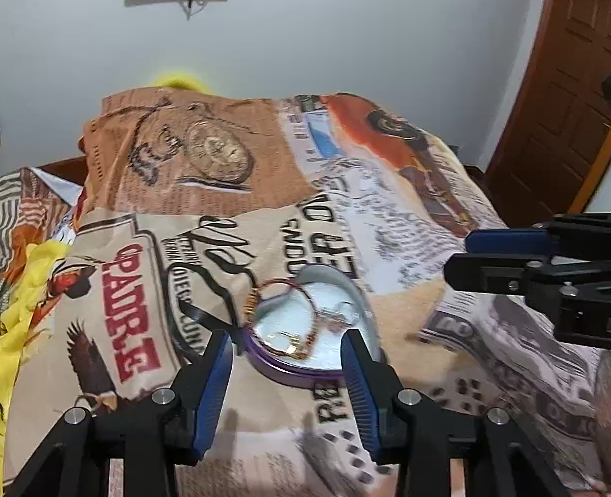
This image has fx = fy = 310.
> Distance from camera: which is greater, pixel 538,351 or pixel 542,247?
pixel 538,351
> Tell me which of pixel 437,204 and pixel 428,259 sits nearer to the lens.
pixel 428,259
> Work out how far pixel 502,110 is from pixel 538,351.
around 217.7 centimetres
> I'd like to know the distance between pixel 170,78 and pixel 239,211.
around 100.5 centimetres
> farther from camera: pixel 239,211 or pixel 502,110?
pixel 502,110
> Let me check the distance from pixel 542,247 to pixel 428,259.
around 18.2 centimetres
> Estimate the distance between the camera and pixel 170,78.
around 105.6 centimetres
